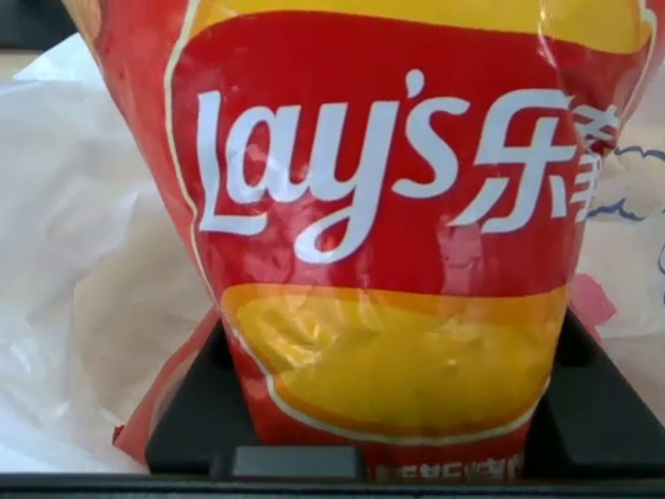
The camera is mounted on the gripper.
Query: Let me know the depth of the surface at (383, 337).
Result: approximately 56 millimeters
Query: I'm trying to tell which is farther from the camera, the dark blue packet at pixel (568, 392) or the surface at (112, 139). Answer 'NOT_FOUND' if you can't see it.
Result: NOT_FOUND
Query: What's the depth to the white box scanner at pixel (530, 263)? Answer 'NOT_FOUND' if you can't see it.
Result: NOT_FOUND
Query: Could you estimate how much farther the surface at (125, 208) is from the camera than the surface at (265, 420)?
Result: approximately 99 millimeters
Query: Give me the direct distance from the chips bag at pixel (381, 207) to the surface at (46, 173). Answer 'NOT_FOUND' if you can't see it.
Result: approximately 135 millimeters
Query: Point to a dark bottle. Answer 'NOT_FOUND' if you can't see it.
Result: NOT_FOUND
